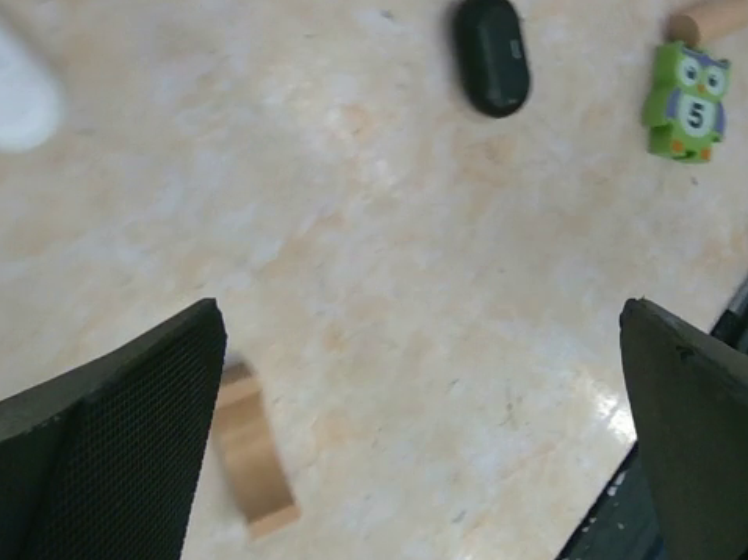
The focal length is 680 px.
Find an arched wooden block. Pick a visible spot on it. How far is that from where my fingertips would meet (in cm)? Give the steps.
Where the fingertips would meet: at (424, 316), depth ≈ 14.9 cm
Arched wooden block: at (240, 427), depth ≈ 32.2 cm
Forward = object depth − fingertip depth = 32.2 − 14.9 = 17.3 cm
Right of the fingertips ≈ -8.8 cm
Down from the fingertips ≈ 7.6 cm
Straight-line distance = √(forward² + right² + down²) = √(17.3² + (-8.8)² + 7.6²) = 20.8 cm
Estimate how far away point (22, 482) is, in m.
0.072
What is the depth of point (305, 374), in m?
0.345
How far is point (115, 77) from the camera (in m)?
0.299
